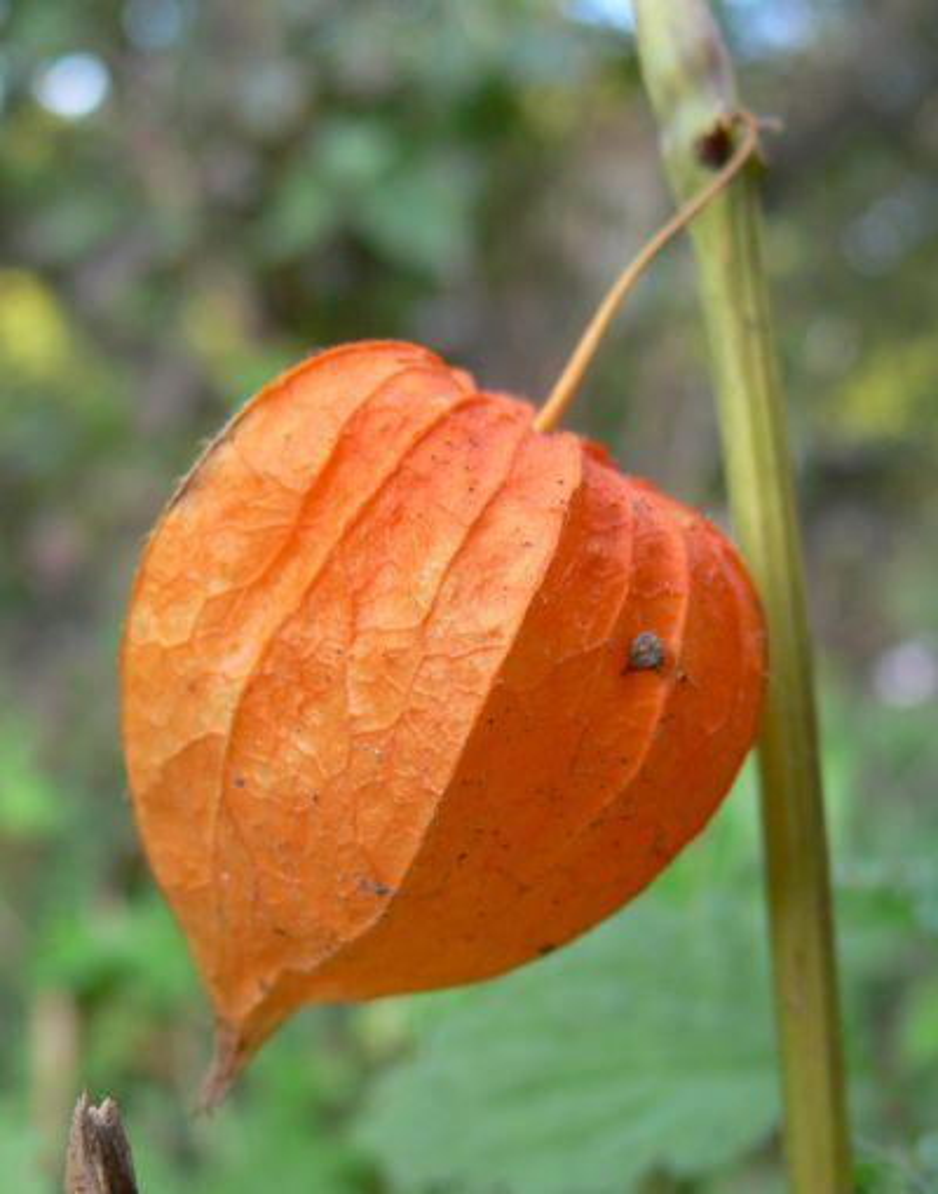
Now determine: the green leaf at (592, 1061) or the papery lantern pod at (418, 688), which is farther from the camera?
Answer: the green leaf
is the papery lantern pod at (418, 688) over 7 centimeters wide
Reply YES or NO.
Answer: NO
